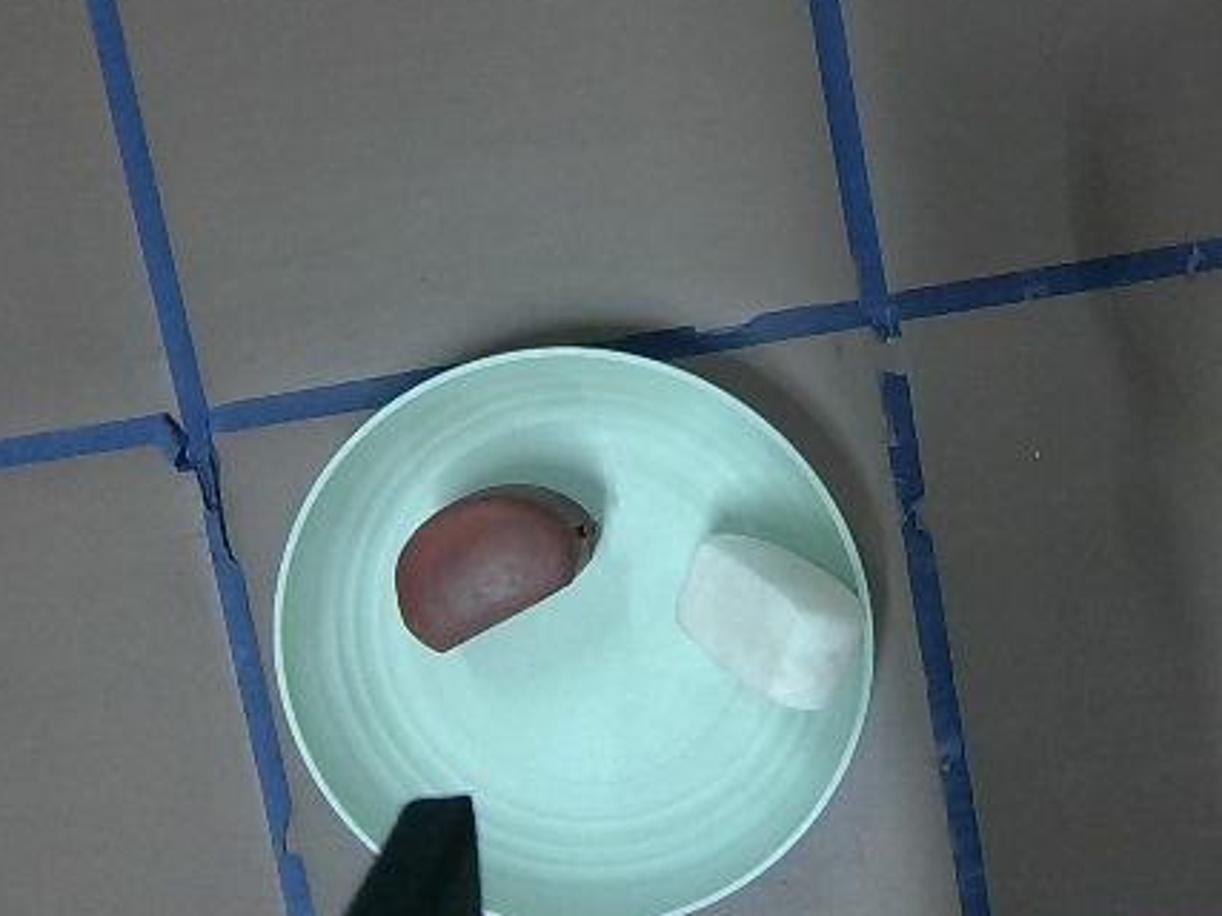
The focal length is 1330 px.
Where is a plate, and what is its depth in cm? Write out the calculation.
Location: (639, 782)
Endpoints: (312, 488), (836, 782)
Apparent size = √((836 - 312)² + (782 - 488)²) = 601 px
Real size ≈ 20.4 cm
Distance = focal length × real size / apparent size = 1330 × 20.4 / 601 = 45.1 cm
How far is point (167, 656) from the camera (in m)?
0.48
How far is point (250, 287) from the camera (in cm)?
46.6
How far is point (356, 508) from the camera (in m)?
0.46
